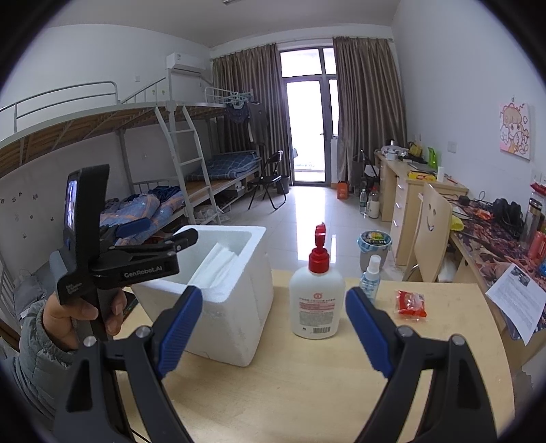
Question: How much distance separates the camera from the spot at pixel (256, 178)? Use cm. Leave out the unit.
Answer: 338.3

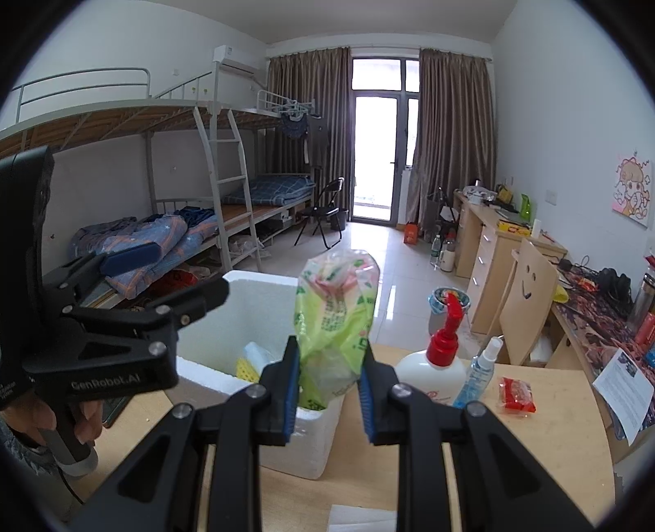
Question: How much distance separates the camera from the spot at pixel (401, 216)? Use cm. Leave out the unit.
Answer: 345.5

